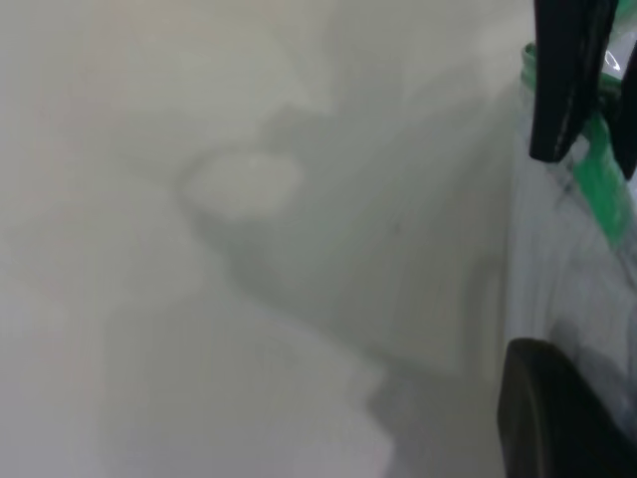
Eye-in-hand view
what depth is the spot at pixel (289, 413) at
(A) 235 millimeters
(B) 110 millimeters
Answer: (A) 235 millimeters
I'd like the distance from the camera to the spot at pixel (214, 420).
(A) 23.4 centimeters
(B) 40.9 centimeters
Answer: (A) 23.4 centimeters
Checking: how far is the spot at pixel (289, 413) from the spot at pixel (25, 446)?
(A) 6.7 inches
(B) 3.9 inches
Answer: (B) 3.9 inches
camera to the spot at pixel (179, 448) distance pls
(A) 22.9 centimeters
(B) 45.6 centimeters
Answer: (A) 22.9 centimeters
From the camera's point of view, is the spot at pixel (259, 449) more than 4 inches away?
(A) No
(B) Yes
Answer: (B) Yes
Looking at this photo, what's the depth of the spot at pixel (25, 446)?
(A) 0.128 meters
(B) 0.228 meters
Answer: (B) 0.228 meters
